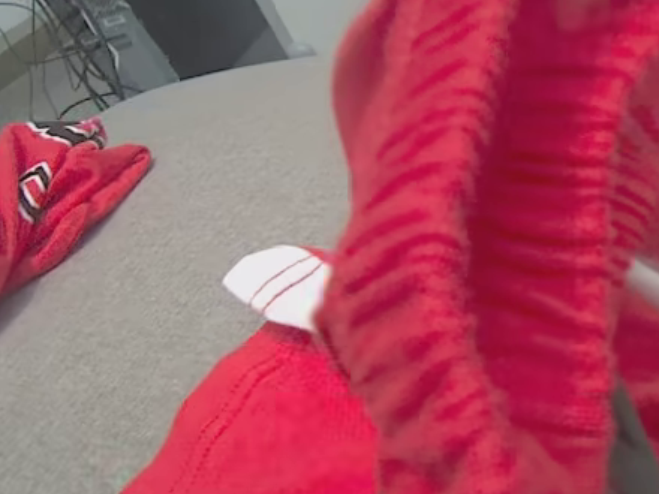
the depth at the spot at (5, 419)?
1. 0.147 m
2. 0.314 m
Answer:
2
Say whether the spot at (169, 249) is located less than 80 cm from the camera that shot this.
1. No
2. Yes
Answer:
2
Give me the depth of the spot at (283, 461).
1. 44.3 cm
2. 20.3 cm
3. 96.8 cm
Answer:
2
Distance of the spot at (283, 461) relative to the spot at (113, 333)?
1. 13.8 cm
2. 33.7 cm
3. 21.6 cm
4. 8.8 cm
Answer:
1
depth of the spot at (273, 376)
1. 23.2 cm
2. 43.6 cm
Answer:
1
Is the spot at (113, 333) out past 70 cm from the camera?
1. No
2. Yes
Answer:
1
